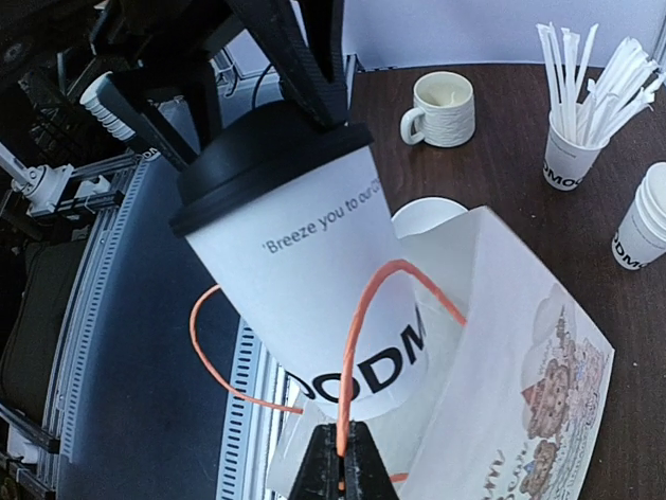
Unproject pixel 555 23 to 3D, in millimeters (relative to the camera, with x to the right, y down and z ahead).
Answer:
(458, -468, 540)

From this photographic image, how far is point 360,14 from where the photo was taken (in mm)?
622

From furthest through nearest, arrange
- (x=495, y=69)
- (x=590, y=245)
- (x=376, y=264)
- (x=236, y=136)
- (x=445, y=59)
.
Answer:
(x=445, y=59) > (x=495, y=69) > (x=590, y=245) > (x=376, y=264) > (x=236, y=136)

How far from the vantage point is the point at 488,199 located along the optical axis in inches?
19.06

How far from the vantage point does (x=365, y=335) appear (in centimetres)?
12.7

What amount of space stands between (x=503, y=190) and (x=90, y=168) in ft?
3.11

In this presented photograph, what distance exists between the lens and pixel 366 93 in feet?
2.13

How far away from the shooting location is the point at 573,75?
13.59 inches

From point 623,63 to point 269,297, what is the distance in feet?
1.56

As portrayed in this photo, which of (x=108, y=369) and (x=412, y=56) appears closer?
(x=108, y=369)

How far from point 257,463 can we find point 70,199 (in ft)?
2.62

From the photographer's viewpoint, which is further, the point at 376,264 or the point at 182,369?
the point at 182,369

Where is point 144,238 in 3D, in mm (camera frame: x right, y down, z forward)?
(-361, -21, 625)

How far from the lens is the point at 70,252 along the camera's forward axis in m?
0.69

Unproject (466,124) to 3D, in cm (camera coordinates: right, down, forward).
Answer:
(20.4, -19.3, 50.3)

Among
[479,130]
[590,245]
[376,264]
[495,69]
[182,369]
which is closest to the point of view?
[376,264]

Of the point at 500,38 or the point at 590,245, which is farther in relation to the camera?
the point at 500,38

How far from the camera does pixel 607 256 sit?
15.62 inches

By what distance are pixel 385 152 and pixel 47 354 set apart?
2.623 ft

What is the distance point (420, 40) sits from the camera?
0.66 m

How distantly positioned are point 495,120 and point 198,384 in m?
0.63

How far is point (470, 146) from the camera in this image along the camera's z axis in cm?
53.2

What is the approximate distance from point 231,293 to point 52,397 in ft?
2.35
